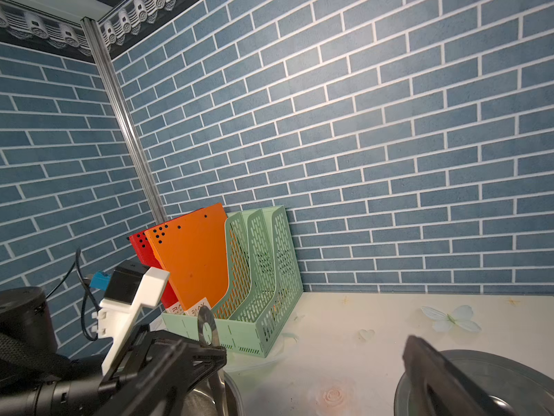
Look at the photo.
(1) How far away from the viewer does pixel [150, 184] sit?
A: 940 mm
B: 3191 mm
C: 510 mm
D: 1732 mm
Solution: A
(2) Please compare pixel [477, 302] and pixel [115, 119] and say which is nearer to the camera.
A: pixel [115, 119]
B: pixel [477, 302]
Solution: B
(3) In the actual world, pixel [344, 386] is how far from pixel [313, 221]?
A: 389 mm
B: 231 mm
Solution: A
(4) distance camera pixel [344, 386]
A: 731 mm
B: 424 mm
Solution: B
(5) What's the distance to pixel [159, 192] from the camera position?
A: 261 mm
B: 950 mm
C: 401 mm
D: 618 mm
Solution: B
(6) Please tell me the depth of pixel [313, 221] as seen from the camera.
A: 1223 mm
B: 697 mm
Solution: B
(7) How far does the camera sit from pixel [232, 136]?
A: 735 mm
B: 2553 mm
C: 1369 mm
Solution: A
